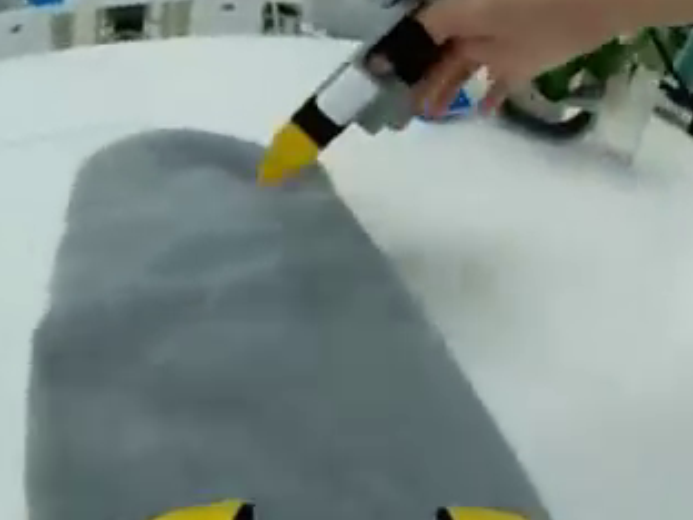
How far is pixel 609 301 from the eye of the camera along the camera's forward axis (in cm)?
30.1

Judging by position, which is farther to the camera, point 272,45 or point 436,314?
point 272,45

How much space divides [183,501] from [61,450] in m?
0.057

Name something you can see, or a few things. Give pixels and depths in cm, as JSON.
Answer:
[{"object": "grey towel", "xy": [229, 394], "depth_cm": 18.3}]

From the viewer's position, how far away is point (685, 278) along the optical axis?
361mm

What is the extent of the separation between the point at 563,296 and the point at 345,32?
84.42 inches

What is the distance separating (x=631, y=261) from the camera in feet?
1.191

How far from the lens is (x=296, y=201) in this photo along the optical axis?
297mm

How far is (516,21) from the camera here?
0.686ft

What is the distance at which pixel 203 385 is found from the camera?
0.185m

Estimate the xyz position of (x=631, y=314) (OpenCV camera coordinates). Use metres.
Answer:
(0.205, 0.034, 0.292)

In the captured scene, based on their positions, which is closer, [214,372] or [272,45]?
[214,372]

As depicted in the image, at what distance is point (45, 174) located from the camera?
334 mm

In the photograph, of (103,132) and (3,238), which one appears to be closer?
(3,238)

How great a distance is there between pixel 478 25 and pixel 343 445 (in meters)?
0.211

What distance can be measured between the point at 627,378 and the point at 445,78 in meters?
0.202

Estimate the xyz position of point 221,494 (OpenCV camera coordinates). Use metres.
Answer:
(-0.044, 0.081, 0.146)

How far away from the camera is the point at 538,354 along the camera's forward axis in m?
0.241
